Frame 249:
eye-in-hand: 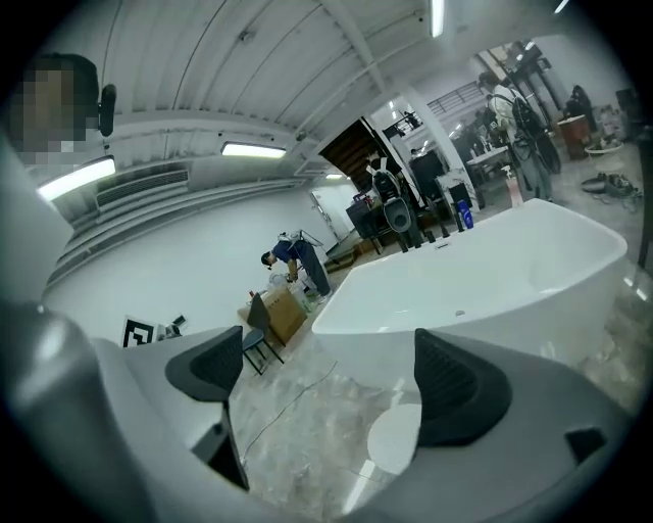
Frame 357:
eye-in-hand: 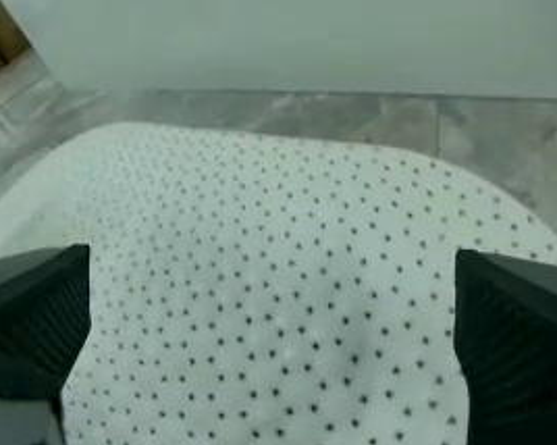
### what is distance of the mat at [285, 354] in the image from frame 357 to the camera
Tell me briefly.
Approximately 0.21 m.

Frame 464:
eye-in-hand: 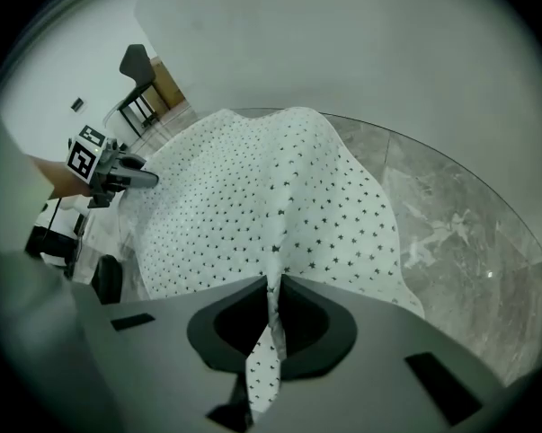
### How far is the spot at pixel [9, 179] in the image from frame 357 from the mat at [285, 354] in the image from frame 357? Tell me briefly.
About 0.54 m apart.

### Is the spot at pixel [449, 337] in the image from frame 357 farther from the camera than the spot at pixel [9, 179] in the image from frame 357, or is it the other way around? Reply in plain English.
The spot at pixel [9, 179] in the image from frame 357, by depth.

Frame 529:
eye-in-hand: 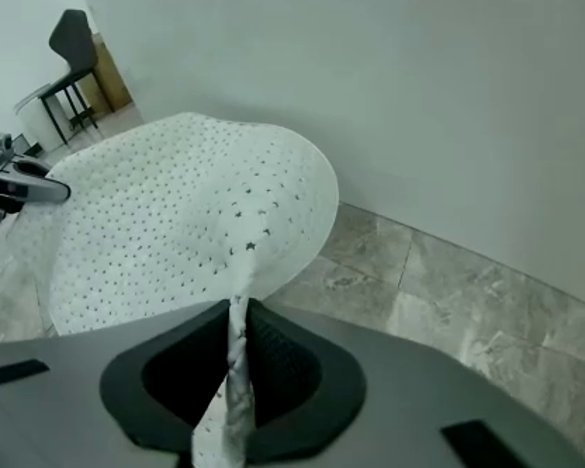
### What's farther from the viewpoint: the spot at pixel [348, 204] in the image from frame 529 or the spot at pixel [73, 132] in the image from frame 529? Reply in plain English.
Farther: the spot at pixel [73, 132] in the image from frame 529

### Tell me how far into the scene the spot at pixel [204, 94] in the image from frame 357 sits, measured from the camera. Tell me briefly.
Estimated at 0.40 m.

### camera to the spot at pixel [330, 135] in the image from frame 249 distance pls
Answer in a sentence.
It's roughly 2.72 m from the lens.

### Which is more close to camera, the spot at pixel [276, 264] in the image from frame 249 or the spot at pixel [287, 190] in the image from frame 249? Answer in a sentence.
The spot at pixel [276, 264] in the image from frame 249 is closer to the camera.

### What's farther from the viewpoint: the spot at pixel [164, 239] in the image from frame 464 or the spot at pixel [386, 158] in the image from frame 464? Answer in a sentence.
That would be the spot at pixel [164, 239] in the image from frame 464.

